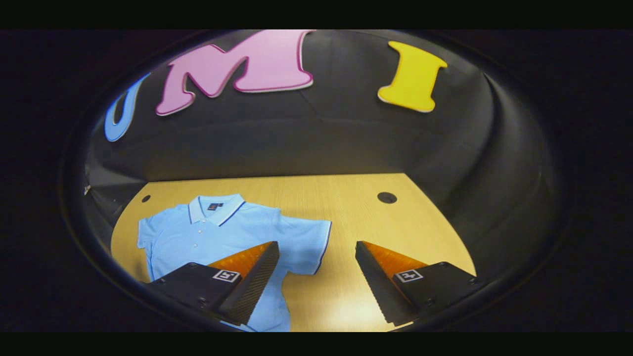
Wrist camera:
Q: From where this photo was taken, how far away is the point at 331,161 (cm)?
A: 44.4 cm.
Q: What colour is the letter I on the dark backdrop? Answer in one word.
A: Yellow
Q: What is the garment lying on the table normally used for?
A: It is worn on the upper body as clothing.
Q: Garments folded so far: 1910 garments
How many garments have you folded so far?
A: I have folded 1910 garments so far.
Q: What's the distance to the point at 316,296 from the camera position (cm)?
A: 17.3 cm.
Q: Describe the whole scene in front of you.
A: Your two gripper fingers reach over a wooden table where a collared short-sleeved shirt is laid out. Behind the table is a dark backdrop with large, colourful letters U, M and I on it. The view is through a wide fisheye lens with black around the edges.
